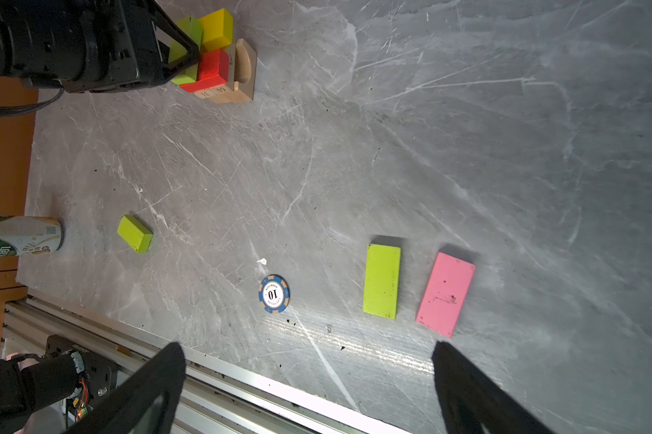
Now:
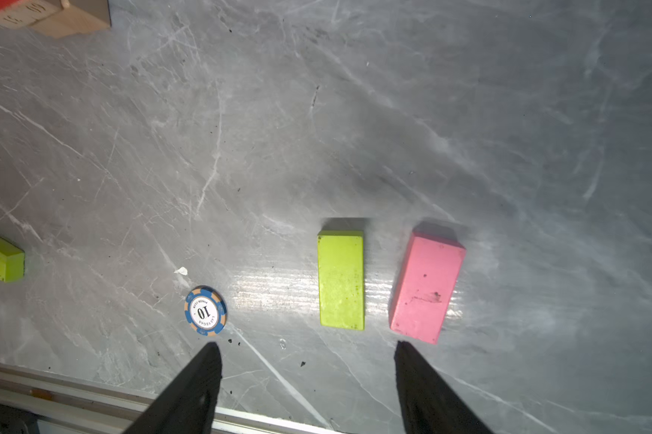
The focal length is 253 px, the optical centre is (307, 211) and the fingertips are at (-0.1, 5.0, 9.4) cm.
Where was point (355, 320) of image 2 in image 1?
[389, 310]
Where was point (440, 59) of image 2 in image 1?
[463, 139]
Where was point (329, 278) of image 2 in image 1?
[372, 278]
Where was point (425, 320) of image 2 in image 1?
[443, 316]
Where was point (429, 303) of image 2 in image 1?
[447, 303]
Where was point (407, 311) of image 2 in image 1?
[429, 308]
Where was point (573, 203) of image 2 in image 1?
[560, 244]
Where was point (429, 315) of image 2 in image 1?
[446, 313]
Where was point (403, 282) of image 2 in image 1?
[428, 286]
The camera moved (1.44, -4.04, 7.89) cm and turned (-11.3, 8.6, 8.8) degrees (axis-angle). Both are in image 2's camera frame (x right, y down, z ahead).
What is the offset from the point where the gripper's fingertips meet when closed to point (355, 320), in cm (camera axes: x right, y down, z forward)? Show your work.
In image 1: (389, 310)
Lens distortion: small
Without the rotation = (389, 310) rotated by (11.3, -8.6, -8.8) degrees = (355, 244)
Shift in y = 244 - 320 = -76 px
Pixels from centre = 244 - 211 = 33 px
Depth = (focal length · move down - pixels from centre · move ahead) / shift = (253 · (-4.04) - 33 · 7.89) / (-76) = (-1022.12 - 260.37) / (-76) = -1282.49 / (-76) = 16.9 cm
Right of the camera ≈ 3.2 cm
Down from the camera ≈ 6.8 cm
Offset = (right, down, depth) - fingertips = (3.2, 6.8, 16.9) - (-0.1, 5.0, 9.4) = (3.3, 1.8, 7.5) cm
Between the fingers? no
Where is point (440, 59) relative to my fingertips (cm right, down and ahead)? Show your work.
In image 1: (463, 139)
Lens distortion: small
Without the rotation = (463, 139) rotated by (11.3, -8.6, -8.8) degrees = (409, 68)
Shift in x = 409 - 440 = -31 px
Pixels from centre = 409 - 307 = 102 px
Depth = (focal length · move right - pixels from centre · move ahead) / shift = (253 · 1.44 - 102 · 7.89) / (-31) = (364.32 - 804.78) / (-31) = -440.46 / (-31) = 14.2 cm
Right of the camera ≈ 7.5 cm
Down from the camera ≈ -8.0 cm
Offset = (right, down, depth) - fingertips = (7.5, -8.0, 14.2) - (-0.1, 5.0, 9.4) = (7.6, -13.0, 4.8) cm
Between the fingers? no
